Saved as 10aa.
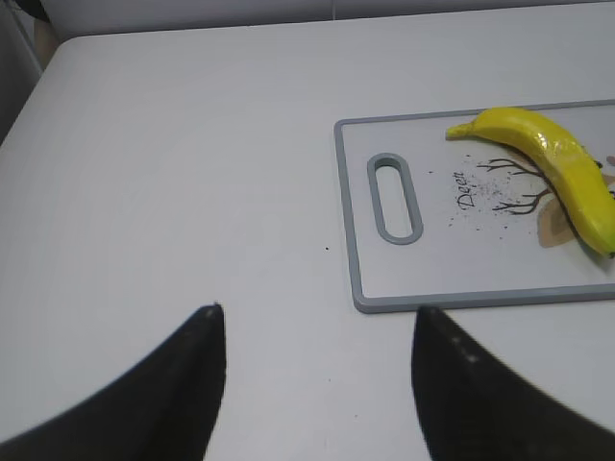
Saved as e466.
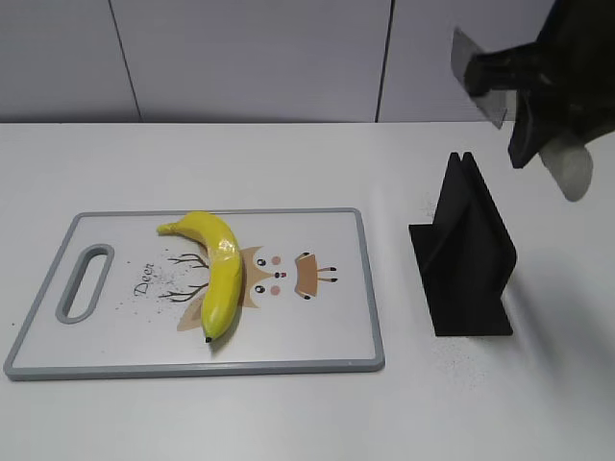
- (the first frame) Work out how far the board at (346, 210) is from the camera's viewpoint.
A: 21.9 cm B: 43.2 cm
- B
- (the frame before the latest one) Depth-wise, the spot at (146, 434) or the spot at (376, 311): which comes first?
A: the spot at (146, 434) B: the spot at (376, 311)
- A
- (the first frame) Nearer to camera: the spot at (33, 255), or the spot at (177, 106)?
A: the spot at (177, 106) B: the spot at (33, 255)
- B
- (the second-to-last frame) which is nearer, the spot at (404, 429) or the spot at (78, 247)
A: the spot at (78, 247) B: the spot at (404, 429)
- B
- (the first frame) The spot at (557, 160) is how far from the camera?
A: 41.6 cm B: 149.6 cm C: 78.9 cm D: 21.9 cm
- A
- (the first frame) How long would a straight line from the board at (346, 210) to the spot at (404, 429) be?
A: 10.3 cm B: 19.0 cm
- B
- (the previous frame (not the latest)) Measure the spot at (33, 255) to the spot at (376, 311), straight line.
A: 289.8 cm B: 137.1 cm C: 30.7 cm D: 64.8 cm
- C
